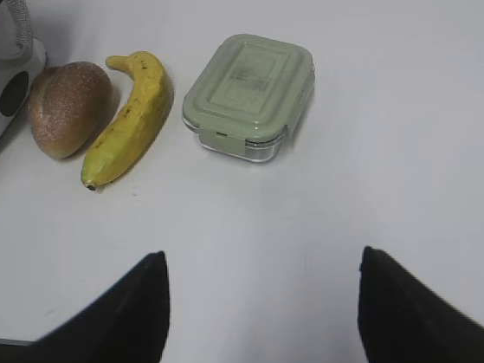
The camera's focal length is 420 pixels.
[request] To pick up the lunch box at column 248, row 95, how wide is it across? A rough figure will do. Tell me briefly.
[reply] Somewhere near 0.11 m.
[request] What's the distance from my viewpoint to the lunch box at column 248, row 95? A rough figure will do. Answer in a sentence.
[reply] It's 0.41 m away.
